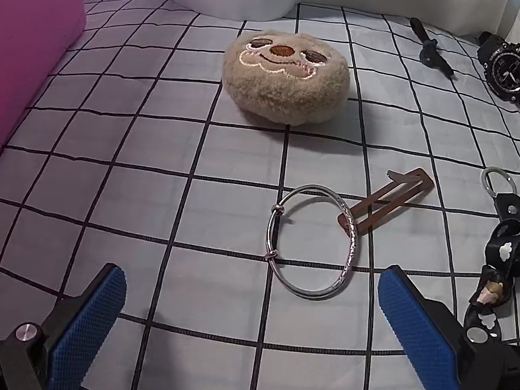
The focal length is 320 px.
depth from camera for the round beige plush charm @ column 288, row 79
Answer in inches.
About 6.1 in
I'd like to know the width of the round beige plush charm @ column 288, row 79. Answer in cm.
About 7.0 cm
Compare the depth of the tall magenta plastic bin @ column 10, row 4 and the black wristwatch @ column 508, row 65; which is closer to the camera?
The tall magenta plastic bin
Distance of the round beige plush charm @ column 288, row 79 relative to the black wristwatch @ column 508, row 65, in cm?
About 23.1 cm
